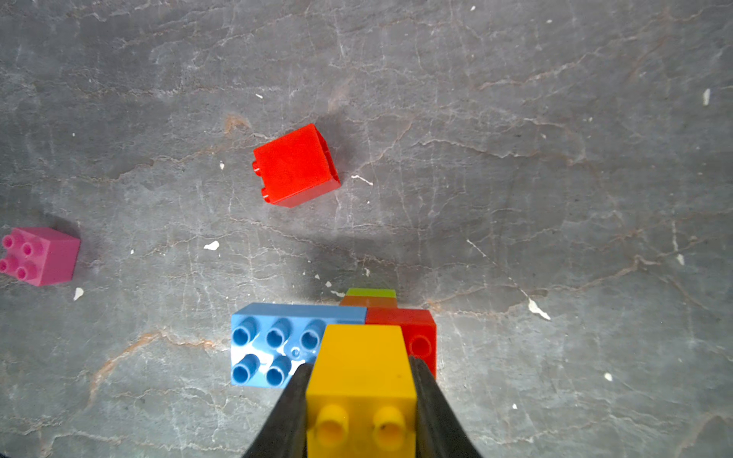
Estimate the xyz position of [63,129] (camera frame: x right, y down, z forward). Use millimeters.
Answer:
(-228, -71, 197)

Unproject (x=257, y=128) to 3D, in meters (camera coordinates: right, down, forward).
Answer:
(-0.071, -0.066, 0.180)

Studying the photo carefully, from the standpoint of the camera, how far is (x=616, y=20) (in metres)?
0.155

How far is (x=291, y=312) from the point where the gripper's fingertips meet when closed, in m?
0.044

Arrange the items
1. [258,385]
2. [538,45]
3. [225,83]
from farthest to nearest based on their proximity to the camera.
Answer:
[225,83]
[538,45]
[258,385]

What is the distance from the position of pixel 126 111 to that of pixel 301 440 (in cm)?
24.2

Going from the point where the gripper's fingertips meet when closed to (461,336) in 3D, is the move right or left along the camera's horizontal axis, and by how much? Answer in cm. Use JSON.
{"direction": "right", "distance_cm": 6.6}

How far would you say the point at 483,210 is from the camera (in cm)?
16.4

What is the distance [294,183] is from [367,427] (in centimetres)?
11.3

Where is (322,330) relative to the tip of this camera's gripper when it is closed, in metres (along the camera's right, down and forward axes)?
(-0.017, -0.008, 0.020)

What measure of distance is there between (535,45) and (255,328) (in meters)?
0.223

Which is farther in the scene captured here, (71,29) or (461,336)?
(71,29)

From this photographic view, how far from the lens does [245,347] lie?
0.396 feet

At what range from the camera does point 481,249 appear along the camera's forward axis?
6.47 inches

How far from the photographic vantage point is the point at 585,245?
6.20 inches

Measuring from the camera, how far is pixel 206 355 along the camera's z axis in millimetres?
185

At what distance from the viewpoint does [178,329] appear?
18.8 centimetres

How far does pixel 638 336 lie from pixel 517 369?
0.238ft

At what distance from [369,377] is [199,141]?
0.189 meters

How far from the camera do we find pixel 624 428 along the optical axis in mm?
156

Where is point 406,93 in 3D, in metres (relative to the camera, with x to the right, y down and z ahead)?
(0.031, -0.083, 0.169)

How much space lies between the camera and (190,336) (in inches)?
7.35

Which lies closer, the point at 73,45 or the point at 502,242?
the point at 502,242

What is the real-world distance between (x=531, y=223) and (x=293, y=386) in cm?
16.0

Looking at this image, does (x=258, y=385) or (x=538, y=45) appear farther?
(x=538, y=45)

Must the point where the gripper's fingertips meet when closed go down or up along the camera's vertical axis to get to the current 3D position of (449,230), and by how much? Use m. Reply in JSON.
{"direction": "up", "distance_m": 0.049}

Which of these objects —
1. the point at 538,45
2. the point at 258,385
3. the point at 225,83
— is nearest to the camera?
the point at 258,385
